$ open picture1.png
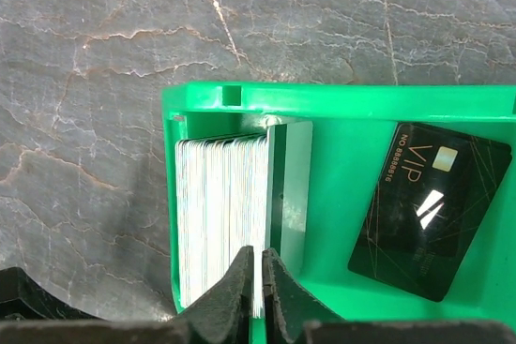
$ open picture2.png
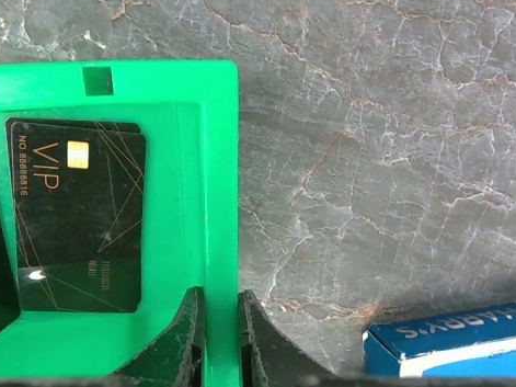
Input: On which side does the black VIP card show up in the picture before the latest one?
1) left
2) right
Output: 2
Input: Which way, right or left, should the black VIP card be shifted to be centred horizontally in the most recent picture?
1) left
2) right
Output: 2
